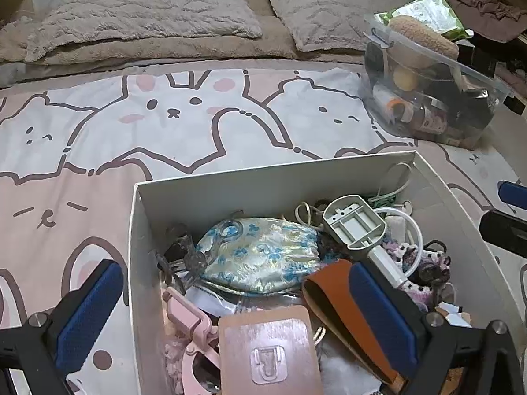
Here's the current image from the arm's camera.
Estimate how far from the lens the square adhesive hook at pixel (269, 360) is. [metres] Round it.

0.14 meters.

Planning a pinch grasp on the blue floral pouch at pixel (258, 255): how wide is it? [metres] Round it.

0.11 meters.

